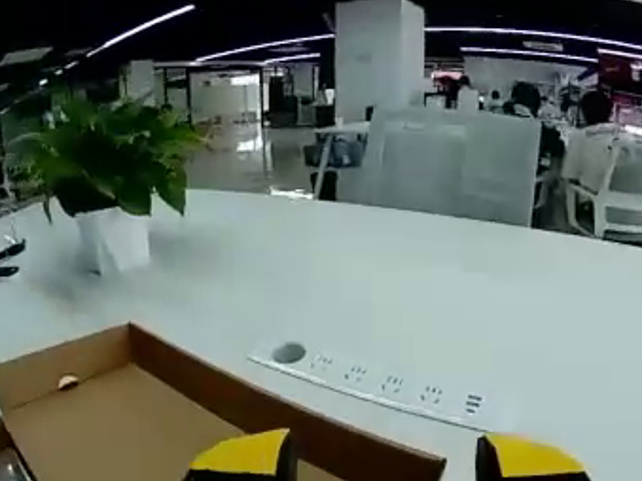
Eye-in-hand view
How much distance lies between point (186, 349) and the power strip located at (374, 381), point to point? Give it in centimetres. Digits only.
Answer: 23.4
Along the viewing direction, how far away is point (186, 349)? Give it in centimetres. Digits only.
Answer: 46.4
Less than 17 centimetres from the camera: is that where the power strip located at (374, 381) is?
Answer: no
Relative to the camera, is the lid located at (161, 449) nearer than point (343, 110)?
Answer: yes
